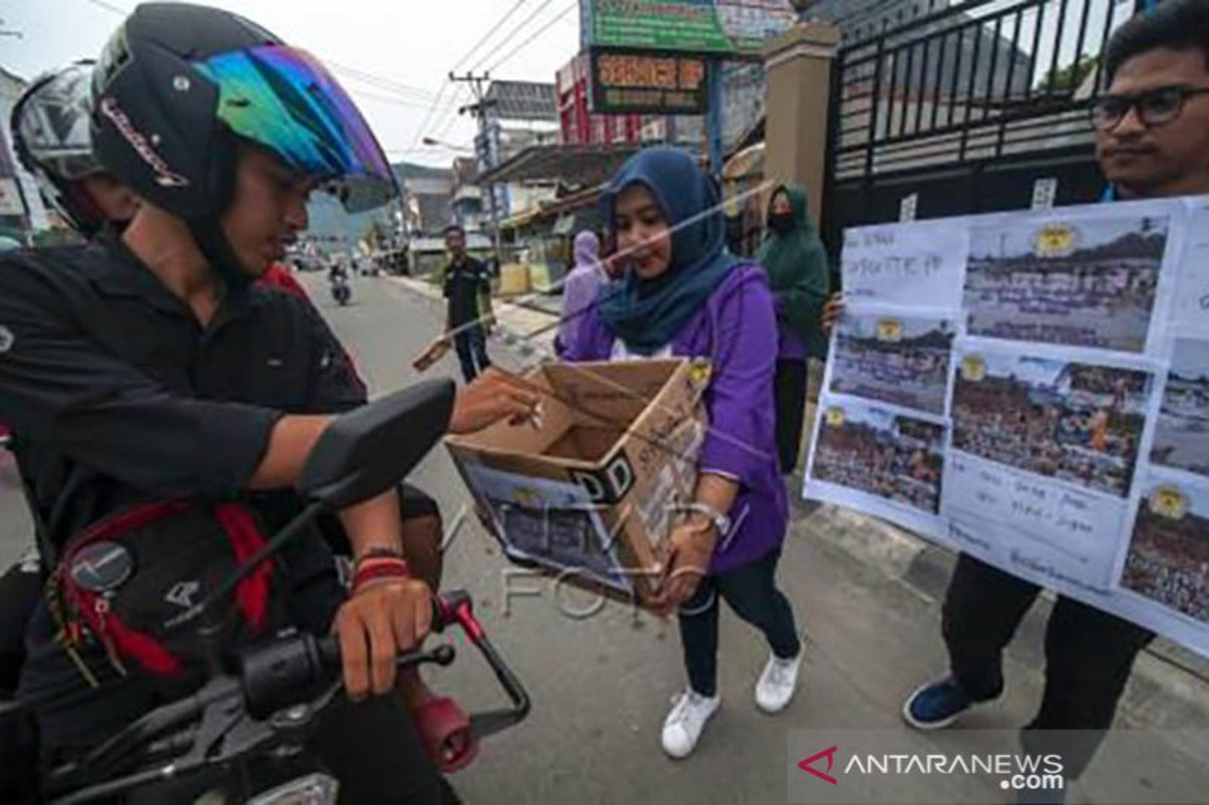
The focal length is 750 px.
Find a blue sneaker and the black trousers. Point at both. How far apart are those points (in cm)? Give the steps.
Blue sneaker: at (936, 704), depth: about 192.9 cm
Black trousers: at (1069, 657), depth: about 153.0 cm
Offset across the image: about 27.3 cm
Depth offset = 192.9 - 153.0 = 39.9 cm
Distance = sqrt(offset across the image^2 + depth offset^2) = sqrt(27.3^2 + 39.9^2) = 48.3 cm
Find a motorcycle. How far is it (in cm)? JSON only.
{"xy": [289, 662], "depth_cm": 96.9}
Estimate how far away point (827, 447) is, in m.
1.843
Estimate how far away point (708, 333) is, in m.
1.537
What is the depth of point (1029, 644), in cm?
222.2
